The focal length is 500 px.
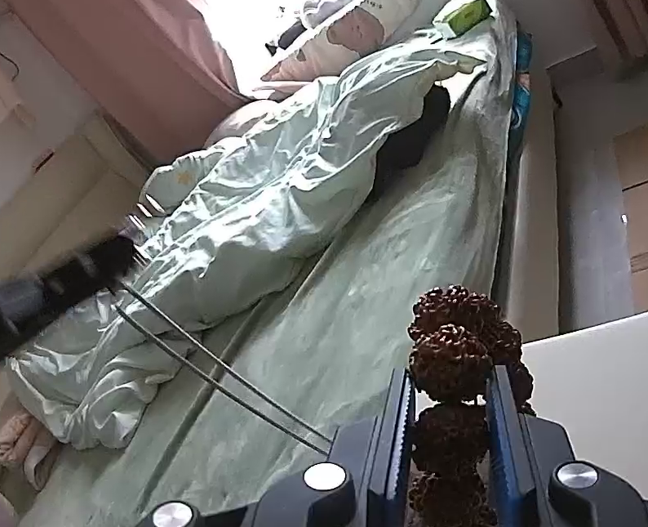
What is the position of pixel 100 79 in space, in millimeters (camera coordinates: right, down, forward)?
(-1142, -864, 2184)

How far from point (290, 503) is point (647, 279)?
3.215ft

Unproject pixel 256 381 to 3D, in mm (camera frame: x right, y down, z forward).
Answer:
(-94, 155, 657)

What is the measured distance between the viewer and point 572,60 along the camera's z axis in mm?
1480

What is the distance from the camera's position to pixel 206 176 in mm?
1396

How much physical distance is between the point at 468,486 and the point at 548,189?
40.26 inches

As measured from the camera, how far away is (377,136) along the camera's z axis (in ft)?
2.54

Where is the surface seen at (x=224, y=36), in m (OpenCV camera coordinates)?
(-0.465, -0.947, 1.970)

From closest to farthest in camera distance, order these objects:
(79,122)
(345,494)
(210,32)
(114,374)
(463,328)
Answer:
(345,494)
(463,328)
(114,374)
(210,32)
(79,122)

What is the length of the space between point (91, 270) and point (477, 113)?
0.79 metres

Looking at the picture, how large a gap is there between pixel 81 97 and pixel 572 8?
96.34 inches

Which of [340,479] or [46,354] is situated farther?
[46,354]

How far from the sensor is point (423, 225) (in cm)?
65.2

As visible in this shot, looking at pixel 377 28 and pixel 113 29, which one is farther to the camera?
pixel 113 29

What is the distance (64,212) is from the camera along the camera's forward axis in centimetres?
228.5

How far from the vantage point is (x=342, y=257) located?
737 mm

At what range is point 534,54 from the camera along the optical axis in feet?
4.64

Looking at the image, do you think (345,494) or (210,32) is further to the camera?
(210,32)

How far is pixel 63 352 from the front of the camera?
1293 mm

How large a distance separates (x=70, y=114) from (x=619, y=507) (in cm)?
290.2

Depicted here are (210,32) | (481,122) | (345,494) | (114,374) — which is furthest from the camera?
(210,32)

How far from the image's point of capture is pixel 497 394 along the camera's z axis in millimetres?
102

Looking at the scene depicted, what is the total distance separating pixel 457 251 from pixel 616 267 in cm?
52.9
